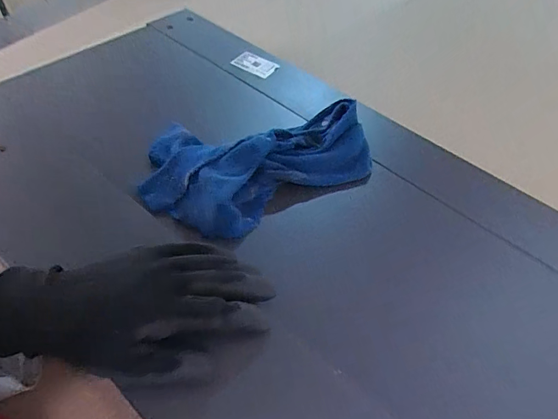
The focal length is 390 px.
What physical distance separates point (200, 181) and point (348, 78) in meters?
0.845

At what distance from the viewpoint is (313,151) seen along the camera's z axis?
413mm

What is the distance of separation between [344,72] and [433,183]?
2.248 ft

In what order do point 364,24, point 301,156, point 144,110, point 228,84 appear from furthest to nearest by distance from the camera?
1. point 364,24
2. point 144,110
3. point 228,84
4. point 301,156

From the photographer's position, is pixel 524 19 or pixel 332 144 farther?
pixel 524 19

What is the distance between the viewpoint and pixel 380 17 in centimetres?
85.1

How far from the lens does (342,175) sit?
1.348 feet

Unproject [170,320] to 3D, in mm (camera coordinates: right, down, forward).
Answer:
(-70, 71, 244)

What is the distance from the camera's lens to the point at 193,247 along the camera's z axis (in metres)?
0.302

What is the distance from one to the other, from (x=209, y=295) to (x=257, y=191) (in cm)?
13.6

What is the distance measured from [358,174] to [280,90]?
0.769 ft

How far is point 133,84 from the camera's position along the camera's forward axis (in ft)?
2.114

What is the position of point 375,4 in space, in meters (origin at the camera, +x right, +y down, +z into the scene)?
(0.194, -0.414, 0.808)

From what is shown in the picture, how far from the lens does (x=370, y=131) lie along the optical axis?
44.0cm

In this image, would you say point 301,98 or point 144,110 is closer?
point 301,98

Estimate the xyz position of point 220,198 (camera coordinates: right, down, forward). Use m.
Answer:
(-0.054, -0.010, 0.357)

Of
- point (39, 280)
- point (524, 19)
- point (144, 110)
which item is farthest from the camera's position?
point (524, 19)

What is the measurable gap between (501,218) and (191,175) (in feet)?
1.031

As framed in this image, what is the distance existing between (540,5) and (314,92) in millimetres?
837

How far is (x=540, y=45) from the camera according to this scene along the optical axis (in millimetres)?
1108

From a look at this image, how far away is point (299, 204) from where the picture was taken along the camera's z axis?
391 mm

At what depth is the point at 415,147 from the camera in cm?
44.5
